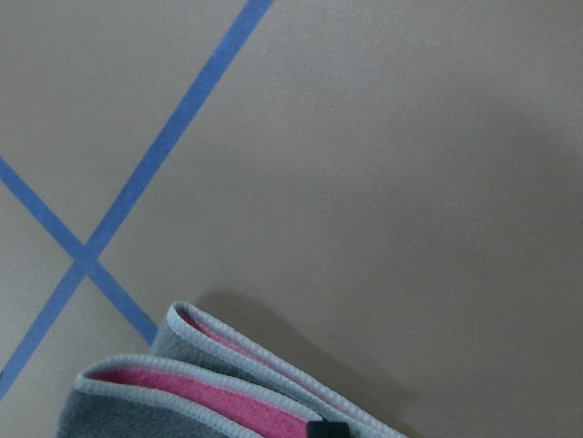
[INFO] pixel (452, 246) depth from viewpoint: 0.157 meters
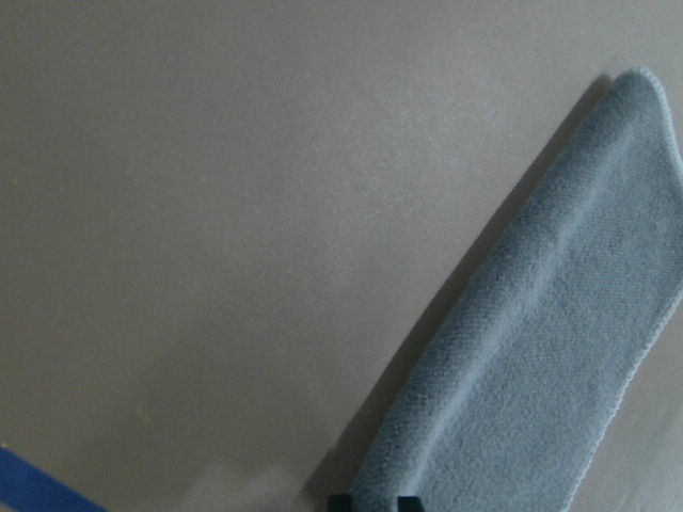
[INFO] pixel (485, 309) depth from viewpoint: 0.188 meters
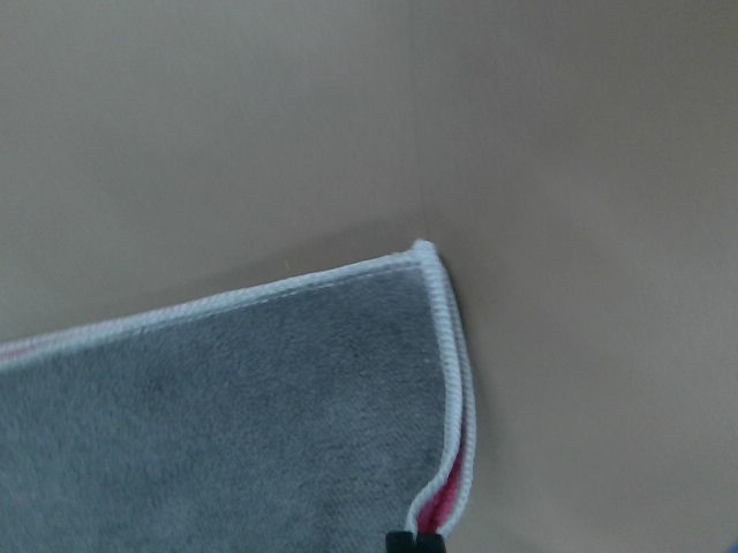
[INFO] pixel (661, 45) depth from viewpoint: 0.174 meters
